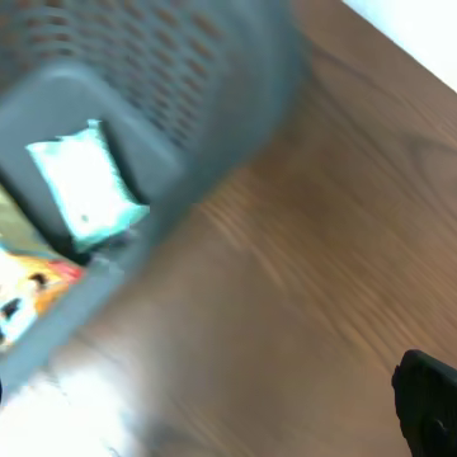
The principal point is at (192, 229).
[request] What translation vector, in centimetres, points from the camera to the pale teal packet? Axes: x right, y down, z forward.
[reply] (-11.0, -4.4, 42.2)
